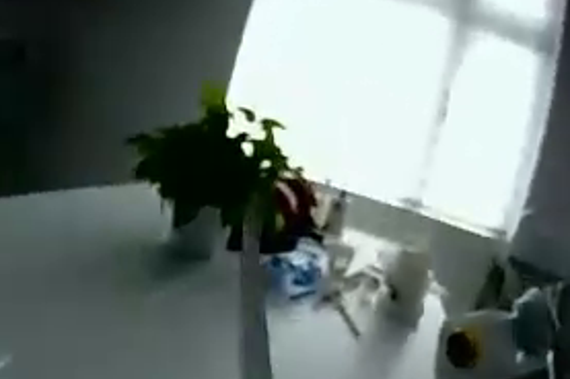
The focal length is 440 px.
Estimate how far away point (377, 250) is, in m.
1.517
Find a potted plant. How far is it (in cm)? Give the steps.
Position in the image: (217, 165)
Edge pixels: (167, 201), (277, 140)
Apparent size = √((277 − 167)² + (201 − 140)²) = 126 px
Real size ≈ 28.4 cm
Distance from the camera = focal length × real size ÷ apparent size = 440 × 28.4 ÷ 126 = 99.2 cm
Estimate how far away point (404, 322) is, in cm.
90.2
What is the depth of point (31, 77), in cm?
243.5
